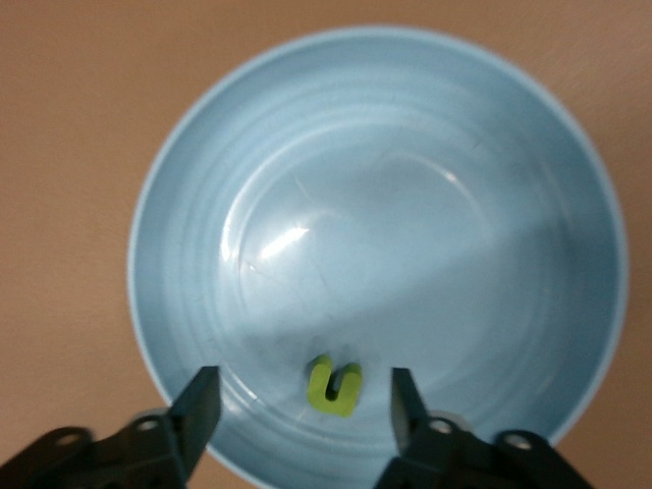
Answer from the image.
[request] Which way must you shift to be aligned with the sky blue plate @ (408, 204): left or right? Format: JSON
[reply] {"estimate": "right"}
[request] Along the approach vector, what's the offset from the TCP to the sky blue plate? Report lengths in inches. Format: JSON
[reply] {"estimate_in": 0.8}
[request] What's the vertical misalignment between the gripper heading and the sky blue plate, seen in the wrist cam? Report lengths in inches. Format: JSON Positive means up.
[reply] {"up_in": 3.2}
